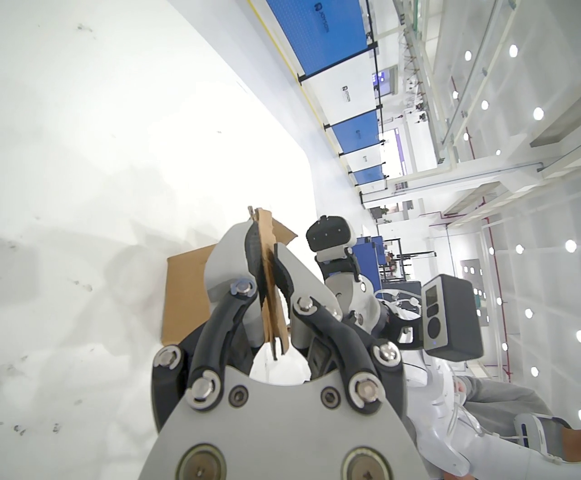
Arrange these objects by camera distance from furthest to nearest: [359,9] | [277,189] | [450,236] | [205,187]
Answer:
[450,236], [359,9], [277,189], [205,187]

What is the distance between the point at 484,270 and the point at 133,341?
8460 mm

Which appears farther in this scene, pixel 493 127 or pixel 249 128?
pixel 493 127

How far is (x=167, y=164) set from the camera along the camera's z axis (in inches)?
9.05

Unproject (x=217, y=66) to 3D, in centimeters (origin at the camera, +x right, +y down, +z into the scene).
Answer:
(-10.3, -28.3, 33.2)

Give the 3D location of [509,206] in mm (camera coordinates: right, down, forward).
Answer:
(5955, -1014, 5316)

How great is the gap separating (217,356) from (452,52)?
781.2 cm

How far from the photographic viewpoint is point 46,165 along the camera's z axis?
0.456ft

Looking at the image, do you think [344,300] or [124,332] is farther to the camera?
[344,300]

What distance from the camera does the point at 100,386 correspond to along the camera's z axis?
150 millimetres

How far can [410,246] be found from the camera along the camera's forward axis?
6811mm

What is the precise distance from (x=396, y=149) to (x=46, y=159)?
24.201 ft

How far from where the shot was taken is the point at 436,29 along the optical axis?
4805 millimetres

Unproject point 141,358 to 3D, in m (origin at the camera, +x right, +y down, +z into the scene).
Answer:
(-0.121, 0.097, 0.180)

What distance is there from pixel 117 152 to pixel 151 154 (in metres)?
0.034

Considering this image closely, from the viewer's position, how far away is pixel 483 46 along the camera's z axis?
352.3cm

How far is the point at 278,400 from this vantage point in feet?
0.184

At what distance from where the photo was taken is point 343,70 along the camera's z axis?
3014 millimetres

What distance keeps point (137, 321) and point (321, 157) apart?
3.804 m

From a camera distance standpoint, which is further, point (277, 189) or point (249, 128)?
point (277, 189)

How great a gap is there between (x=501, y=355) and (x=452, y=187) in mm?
4984

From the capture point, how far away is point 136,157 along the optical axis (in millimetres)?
200

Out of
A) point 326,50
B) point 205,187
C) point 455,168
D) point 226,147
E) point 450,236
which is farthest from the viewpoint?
point 450,236
